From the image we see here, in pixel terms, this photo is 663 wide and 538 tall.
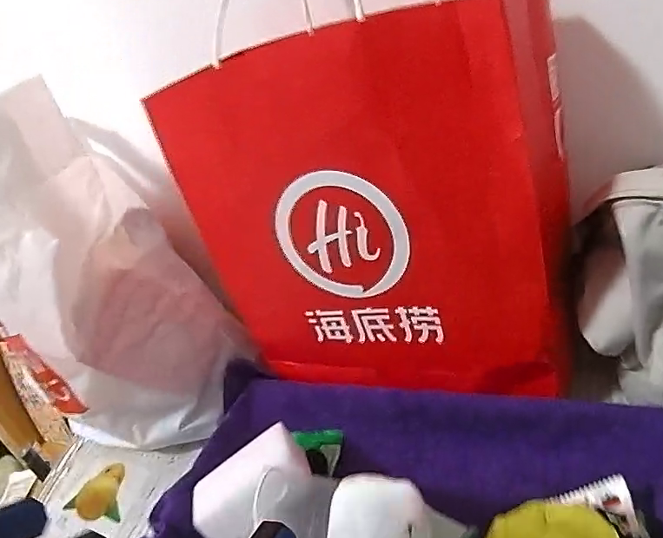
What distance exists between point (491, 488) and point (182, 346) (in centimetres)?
25.7

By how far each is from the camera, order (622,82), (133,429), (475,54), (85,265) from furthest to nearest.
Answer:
(133,429) → (85,265) → (622,82) → (475,54)

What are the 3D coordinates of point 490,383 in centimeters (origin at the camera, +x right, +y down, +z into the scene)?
(10.1, 7.3, 32.5)

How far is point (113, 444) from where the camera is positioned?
47.6 centimetres

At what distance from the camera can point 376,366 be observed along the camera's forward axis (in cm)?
36.1

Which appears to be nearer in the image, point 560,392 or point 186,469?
point 560,392

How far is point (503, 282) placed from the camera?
0.935 ft

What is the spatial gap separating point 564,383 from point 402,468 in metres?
0.123

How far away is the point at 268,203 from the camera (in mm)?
323

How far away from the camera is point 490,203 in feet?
0.867

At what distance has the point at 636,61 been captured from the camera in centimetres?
29.4

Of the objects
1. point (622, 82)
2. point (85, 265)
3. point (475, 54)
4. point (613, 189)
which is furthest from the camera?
point (85, 265)

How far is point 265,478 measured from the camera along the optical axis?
0.308m

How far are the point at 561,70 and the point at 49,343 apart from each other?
401 mm

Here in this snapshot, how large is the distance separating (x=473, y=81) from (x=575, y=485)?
0.233m

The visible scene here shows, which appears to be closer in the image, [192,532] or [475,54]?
[475,54]

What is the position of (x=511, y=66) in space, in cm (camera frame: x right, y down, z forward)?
(7.6, -9.7, 22.6)

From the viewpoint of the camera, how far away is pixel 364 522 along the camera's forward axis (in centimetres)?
25.0

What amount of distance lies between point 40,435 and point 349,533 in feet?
2.897

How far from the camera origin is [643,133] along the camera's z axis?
0.315 m

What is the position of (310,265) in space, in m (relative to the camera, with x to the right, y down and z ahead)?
(-0.013, -0.002, 0.335)

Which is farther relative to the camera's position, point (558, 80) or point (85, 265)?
point (85, 265)

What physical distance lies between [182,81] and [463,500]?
0.311m
